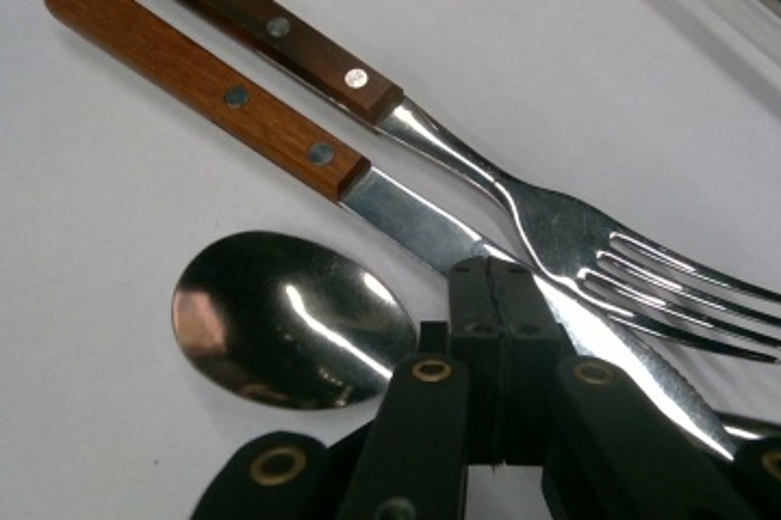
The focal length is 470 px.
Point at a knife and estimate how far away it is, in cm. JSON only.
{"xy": [118, 24], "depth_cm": 12.1}
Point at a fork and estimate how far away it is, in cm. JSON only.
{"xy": [599, 258], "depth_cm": 11.4}
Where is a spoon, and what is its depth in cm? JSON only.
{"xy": [293, 328], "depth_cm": 10.5}
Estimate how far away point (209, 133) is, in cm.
12.3
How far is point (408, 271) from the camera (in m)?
0.11
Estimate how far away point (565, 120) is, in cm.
12.9
